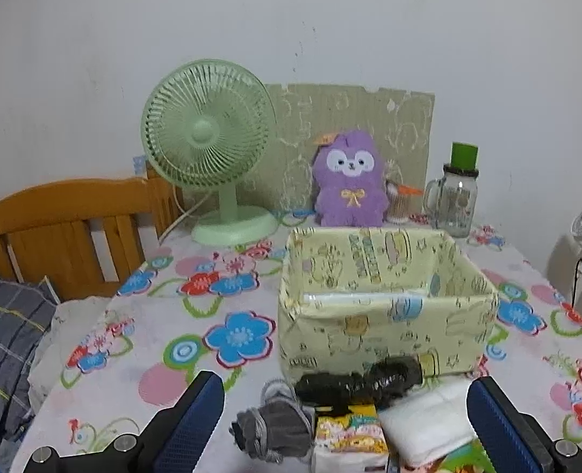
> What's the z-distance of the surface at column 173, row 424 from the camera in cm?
7.7
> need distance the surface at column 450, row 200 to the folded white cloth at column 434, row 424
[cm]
49.3
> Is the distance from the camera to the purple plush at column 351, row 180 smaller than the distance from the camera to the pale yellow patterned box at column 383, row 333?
nope
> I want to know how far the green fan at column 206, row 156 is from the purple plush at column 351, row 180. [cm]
27.3
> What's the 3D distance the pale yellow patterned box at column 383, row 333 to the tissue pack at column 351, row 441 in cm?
10.1
